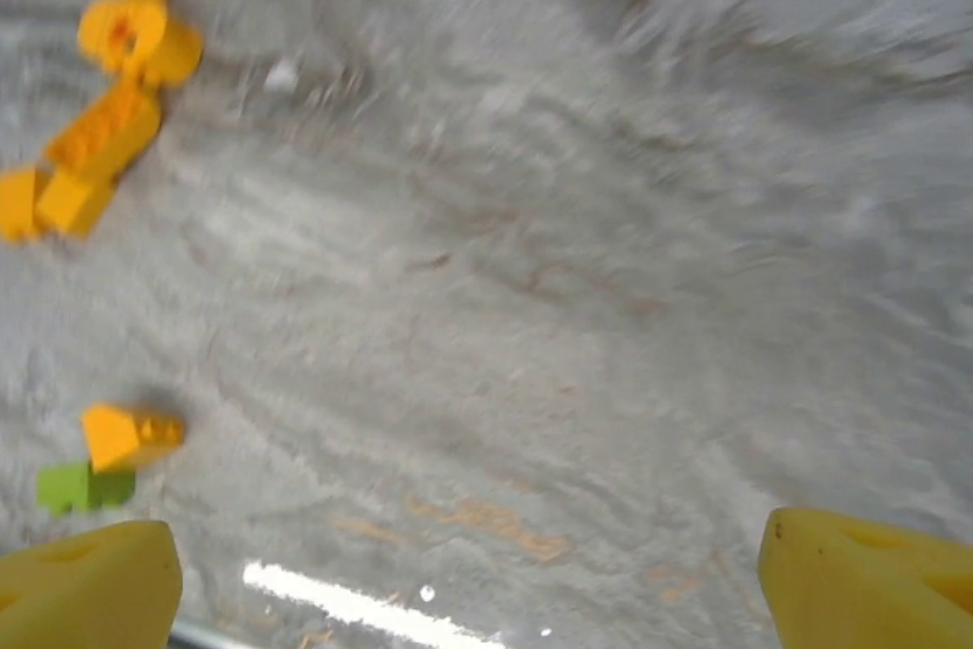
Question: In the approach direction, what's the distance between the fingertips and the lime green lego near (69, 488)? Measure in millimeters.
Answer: about 176 mm

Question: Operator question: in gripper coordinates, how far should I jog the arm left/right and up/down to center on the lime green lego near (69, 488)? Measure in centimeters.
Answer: 19.4 cm left, 14.6 cm down

